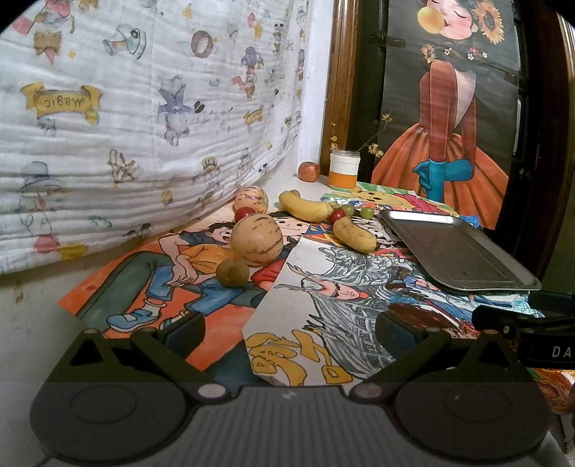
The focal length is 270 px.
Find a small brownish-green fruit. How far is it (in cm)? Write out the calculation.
Position in the image: (233, 272)
Endpoints: (221, 261), (244, 284)
Apparent span = sqrt((244 - 221)**2 + (284 - 261)**2) = 33 px
Real span ~ 2.8 cm
Depth = focal length * real span / apparent span = 270 * 2.8 / 33 = 22.9 cm
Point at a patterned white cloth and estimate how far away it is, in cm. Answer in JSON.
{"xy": [126, 108], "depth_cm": 16.8}
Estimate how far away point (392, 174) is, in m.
0.941
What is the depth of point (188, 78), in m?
0.222
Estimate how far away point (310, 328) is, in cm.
18.0
